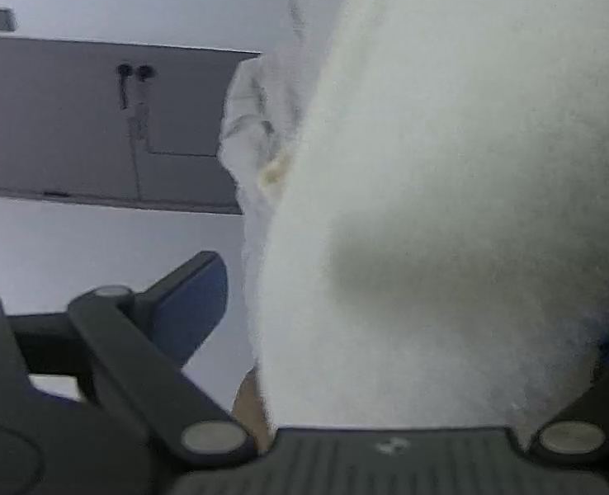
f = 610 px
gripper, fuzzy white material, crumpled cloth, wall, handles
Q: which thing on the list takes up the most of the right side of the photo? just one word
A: material
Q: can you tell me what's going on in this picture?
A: a dark gripper is pointing at a big pale, fuzzy piece of material that fills much of the view, with some crumpled whitish cloth beside it. behind that there's a pale wall and a grey panel with dark handles, which looks like a set of doors.
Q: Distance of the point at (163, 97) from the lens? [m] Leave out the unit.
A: 1.91
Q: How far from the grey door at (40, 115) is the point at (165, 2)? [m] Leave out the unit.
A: 0.71
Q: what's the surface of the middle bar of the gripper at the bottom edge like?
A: ridged, with raised parallel lines
